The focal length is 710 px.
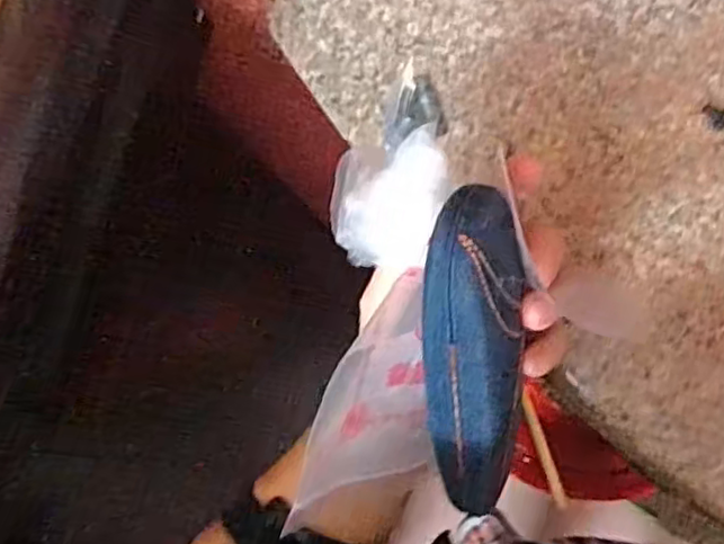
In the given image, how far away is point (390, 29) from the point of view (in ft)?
1.43

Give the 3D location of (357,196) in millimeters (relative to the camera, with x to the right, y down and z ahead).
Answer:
(2, -30, 293)

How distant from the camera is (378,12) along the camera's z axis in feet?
1.45

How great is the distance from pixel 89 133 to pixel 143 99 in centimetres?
4.7

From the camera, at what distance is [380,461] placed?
306 mm

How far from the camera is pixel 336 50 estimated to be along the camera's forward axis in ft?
1.45

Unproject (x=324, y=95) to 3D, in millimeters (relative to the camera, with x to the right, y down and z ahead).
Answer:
(-16, -102, 435)

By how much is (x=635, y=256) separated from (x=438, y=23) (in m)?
0.18

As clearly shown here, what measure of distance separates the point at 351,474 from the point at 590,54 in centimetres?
26.6

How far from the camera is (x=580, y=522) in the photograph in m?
1.27

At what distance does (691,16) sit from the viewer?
38.6 cm

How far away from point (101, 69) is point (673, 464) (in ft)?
1.15

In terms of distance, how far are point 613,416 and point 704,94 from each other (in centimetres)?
18.9

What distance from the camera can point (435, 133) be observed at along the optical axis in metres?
0.28

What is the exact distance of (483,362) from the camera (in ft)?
0.86

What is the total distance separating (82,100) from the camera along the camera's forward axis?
399 mm

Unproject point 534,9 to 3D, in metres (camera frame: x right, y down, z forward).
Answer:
(0.104, -0.156, 0.415)
